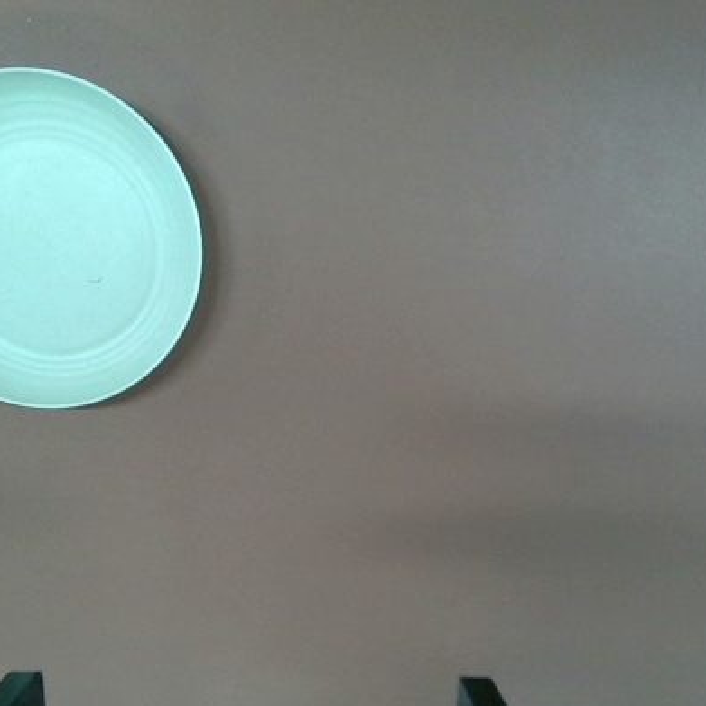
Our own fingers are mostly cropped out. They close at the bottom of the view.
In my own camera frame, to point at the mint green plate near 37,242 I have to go up.
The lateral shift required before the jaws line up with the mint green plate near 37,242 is 0.176 m left.
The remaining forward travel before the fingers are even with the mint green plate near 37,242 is 0.354 m.
